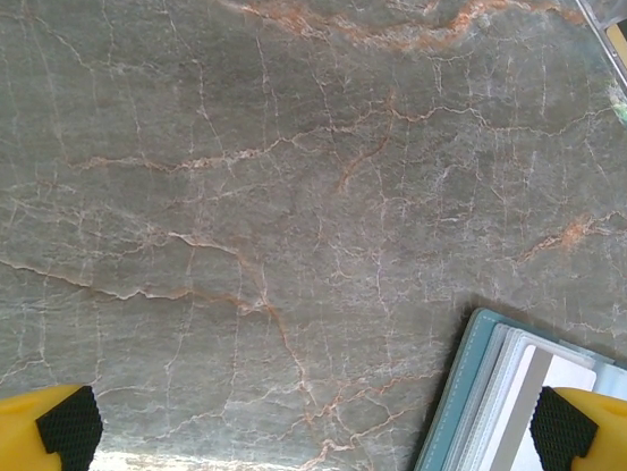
Question: am i right that the spot at (570,87) is further from camera than the spot at (406,119)
Format: JSON
Answer: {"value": true}

Question: Distance from the spot at (576,381) to the spot at (570,87)? Use m. Format: JSON
Answer: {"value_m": 0.137}

Question: Okay, the spot at (576,381) versus the spot at (205,80): which one's closer to the camera? Format: JSON
Answer: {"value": "spot at (205,80)"}

Question: Measure the straight-line distance from the spot at (473,326) to the spot at (205,80). Use m. Format: JSON
Answer: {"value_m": 0.144}

Question: Give me the range from the camera to the spot at (514,373). Use m. Format: JSON
Answer: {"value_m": 0.193}

Question: what depth is the spot at (511,403) at
Use m. Format: JSON
Answer: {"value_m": 0.196}

Question: Estimate the distance between the camera and the spot at (473,326). Use m. Format: JSON
Answer: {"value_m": 0.190}

Question: If you stretched a string from the spot at (514,373) straight to the spot at (511,403), how long would it be? Use m. Format: JSON
Answer: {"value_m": 0.014}

